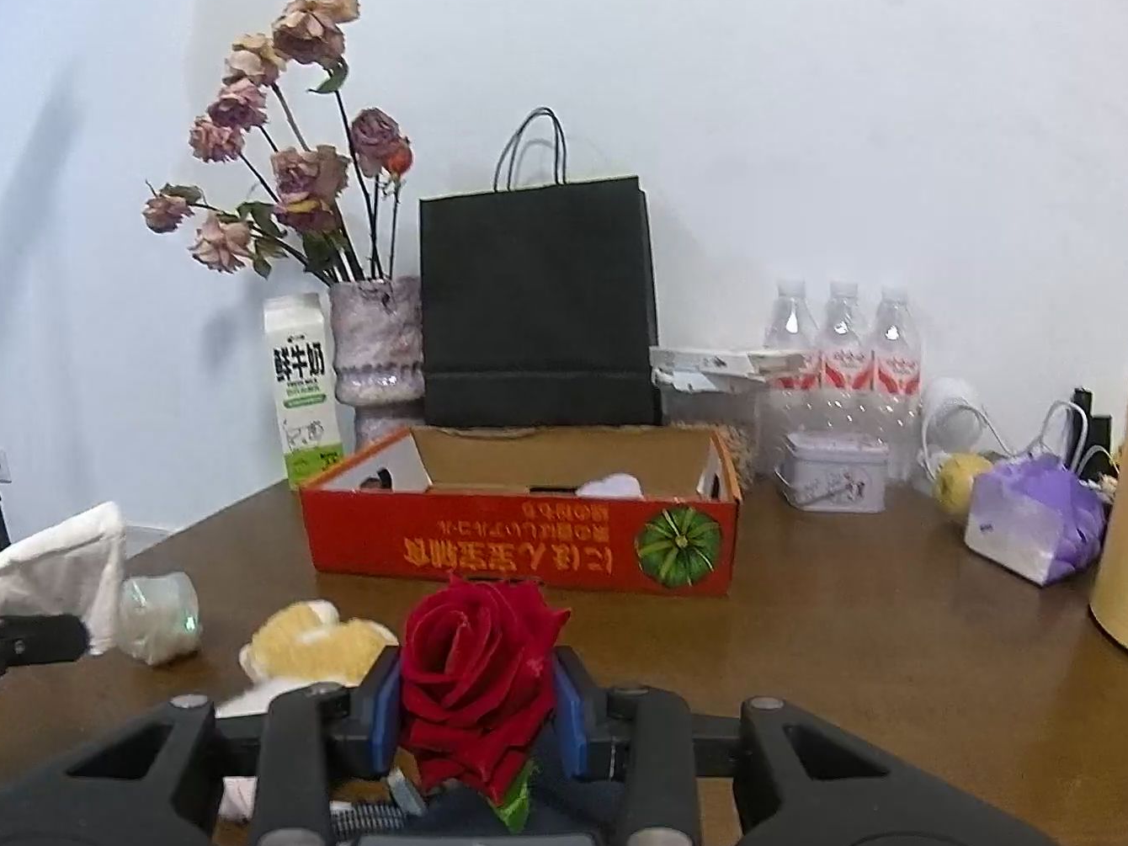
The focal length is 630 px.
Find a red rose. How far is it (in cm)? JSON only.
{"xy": [477, 665], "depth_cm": 12.3}
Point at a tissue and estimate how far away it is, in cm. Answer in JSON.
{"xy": [56, 572], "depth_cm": 20.2}
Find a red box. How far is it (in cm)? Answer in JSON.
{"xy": [519, 551], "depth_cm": 44.2}
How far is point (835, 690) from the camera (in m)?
0.29
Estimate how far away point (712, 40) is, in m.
0.54
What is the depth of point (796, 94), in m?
0.53
